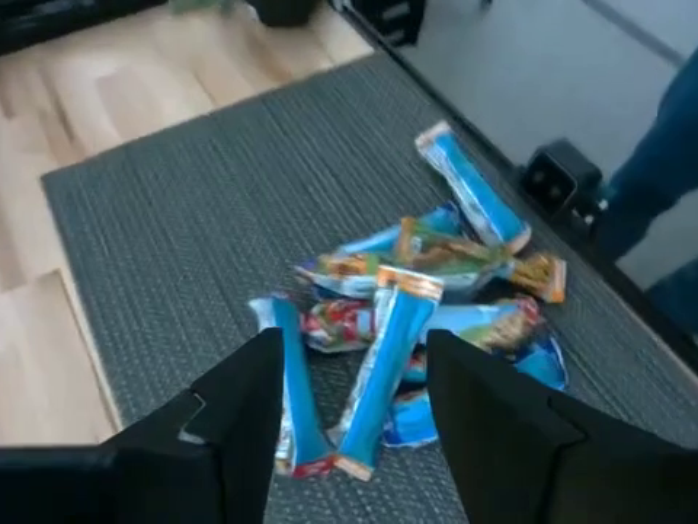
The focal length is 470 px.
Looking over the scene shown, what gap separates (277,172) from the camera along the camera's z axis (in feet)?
1.34

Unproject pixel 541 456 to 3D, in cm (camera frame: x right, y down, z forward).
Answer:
(2.5, 2.5, 6.3)

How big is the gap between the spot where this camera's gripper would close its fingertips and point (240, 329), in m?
0.24

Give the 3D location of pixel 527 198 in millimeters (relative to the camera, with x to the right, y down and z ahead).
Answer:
(148, -53, 407)

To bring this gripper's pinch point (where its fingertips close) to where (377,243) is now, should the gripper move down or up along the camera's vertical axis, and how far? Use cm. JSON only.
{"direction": "up", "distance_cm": 3.4}

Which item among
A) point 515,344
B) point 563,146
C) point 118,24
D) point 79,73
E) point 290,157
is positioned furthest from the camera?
point 118,24

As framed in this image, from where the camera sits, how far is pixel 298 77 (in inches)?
18.53

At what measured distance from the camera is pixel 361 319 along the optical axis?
30.9 cm

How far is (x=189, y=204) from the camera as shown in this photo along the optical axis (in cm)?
38.6

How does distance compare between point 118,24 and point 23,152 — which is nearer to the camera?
point 23,152

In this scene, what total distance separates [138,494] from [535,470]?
5.1cm

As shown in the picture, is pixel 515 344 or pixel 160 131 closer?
pixel 515 344

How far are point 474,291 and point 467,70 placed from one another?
5.264 feet

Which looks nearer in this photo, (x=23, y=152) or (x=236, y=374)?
(x=236, y=374)

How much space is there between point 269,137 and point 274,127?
0.52 inches

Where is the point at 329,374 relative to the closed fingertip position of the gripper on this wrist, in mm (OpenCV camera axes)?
(-16, 58, 215)

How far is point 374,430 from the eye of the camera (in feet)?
0.93

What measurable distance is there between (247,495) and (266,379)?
0.061 ft

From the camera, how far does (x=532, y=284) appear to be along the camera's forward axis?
13.87 inches

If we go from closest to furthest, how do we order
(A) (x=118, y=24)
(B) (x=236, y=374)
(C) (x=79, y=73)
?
(B) (x=236, y=374)
(C) (x=79, y=73)
(A) (x=118, y=24)

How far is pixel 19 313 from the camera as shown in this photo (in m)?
0.33

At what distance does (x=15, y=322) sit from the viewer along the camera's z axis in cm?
32.3

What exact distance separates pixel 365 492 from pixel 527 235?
22.5 cm

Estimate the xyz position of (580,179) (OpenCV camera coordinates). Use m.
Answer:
(0.172, -0.061, 0.364)

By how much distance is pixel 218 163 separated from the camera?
0.41m

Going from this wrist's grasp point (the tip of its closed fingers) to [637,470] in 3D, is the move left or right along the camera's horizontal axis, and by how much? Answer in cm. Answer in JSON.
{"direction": "right", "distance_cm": 2.7}

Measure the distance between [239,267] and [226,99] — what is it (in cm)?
18.7
